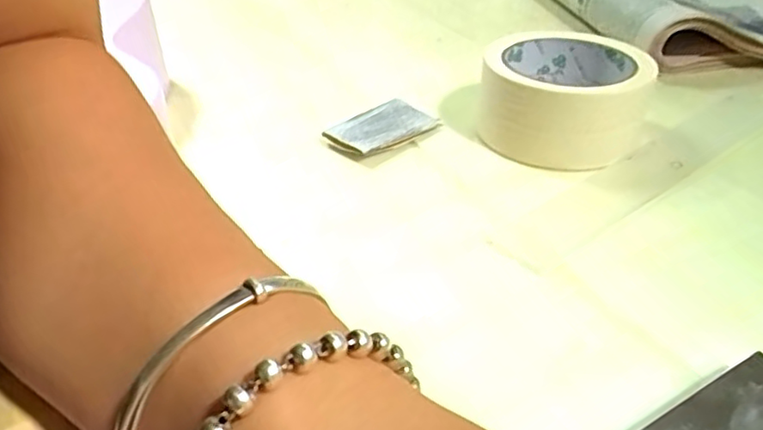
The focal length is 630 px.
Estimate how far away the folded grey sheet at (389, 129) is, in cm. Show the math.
Opposite edges: (321, 135), (441, 123)
True span ~ 7.7 cm
Span in the image = sqrt((441 - 321)**2 + (135 - 123)**2) = 121 px
Distance = focal length * true span / span in the image = 630 * 7.7 / 121 = 40.1 cm
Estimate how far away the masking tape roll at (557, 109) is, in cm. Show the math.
Opposite edges: (481, 73), (659, 73)
True span ~ 11.1 cm
Span in the image = 659 - 481 = 178 px
Distance = focal length * true span / span in the image = 630 * 11.1 / 178 = 39.3 cm
